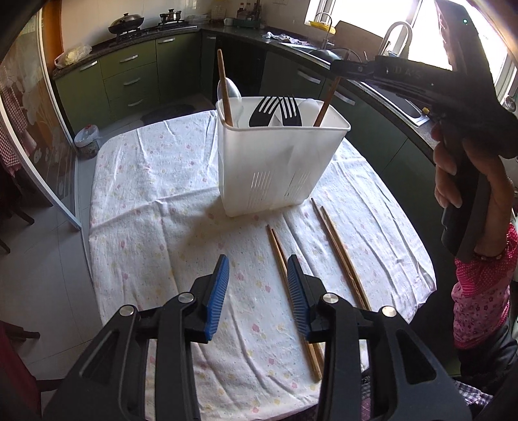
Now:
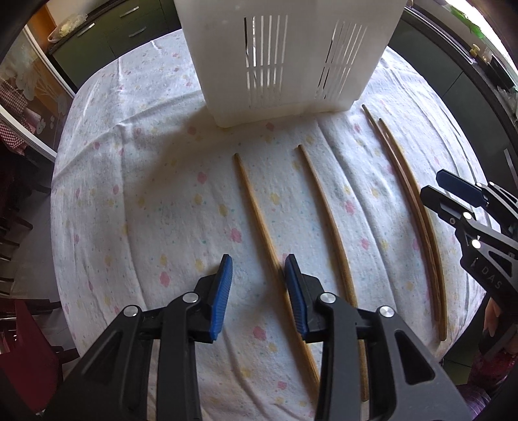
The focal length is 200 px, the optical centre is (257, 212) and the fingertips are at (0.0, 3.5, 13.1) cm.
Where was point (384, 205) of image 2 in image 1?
[320, 259]
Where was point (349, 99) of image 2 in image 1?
[303, 197]
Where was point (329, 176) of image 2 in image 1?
[288, 245]
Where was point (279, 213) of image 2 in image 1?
[262, 265]
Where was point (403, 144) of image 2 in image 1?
[337, 220]
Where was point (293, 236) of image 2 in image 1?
[270, 277]
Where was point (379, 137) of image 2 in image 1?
[319, 219]
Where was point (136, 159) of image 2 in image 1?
[175, 229]
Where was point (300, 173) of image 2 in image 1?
[272, 244]
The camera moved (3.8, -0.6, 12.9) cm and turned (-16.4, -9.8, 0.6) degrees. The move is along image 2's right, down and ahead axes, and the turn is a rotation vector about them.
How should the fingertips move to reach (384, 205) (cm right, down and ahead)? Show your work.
Match in image 1: (320, 259)
Lens distortion: too large to triangulate
Depth ≈ 13.6 cm
Right of the camera ≈ 10.1 cm
Down from the camera ≈ -0.5 cm
From the fingertips = (right, down, depth) - fingertips = (10.1, -0.5, 13.6) - (0.0, 3.5, 13.1) = (10.1, -4.0, 0.5) cm
Is that point where the fingertips would close? no
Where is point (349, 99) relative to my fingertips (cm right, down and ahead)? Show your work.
Match in image 1: (303, 197)
Lens distortion: too large to triangulate
Depth ≈ 14.1 cm
Right of the camera ≈ 8.1 cm
Down from the camera ≈ -9.9 cm
From the fingertips = (right, down, depth) - fingertips = (8.1, -9.9, 14.1) - (0.0, 3.5, 13.1) = (8.1, -13.4, 1.0) cm
Is that point where the fingertips would close? no
